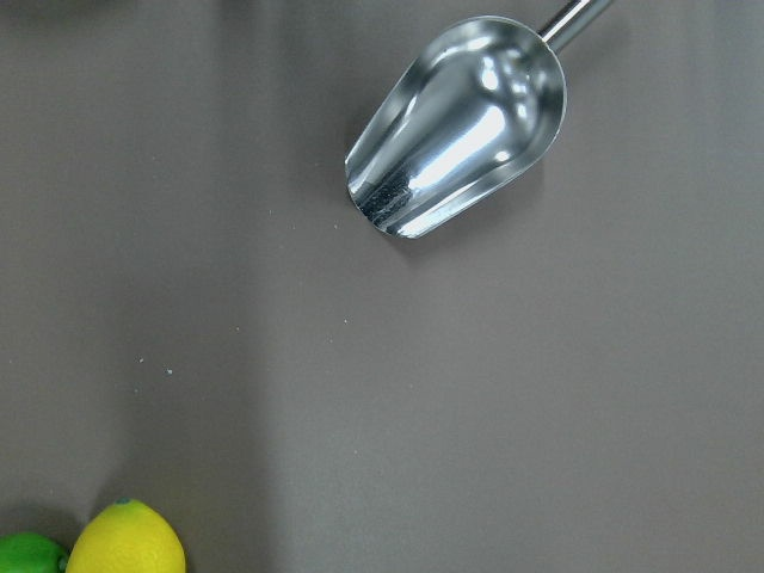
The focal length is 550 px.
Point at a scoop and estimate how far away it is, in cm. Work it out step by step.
Location: (473, 114)
Opposite edges: (421, 56), (544, 152)
Size in pixels = √((544 - 421)² + (152 - 56)²) = 156 px
Physical size ≈ 9.7 cm
Depth = focal length · physical size / size in pixels = 550 · 9.7 / 156 = 34.2 cm
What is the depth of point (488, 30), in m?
0.34
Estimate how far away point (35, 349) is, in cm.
35.5
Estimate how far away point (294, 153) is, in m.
0.37
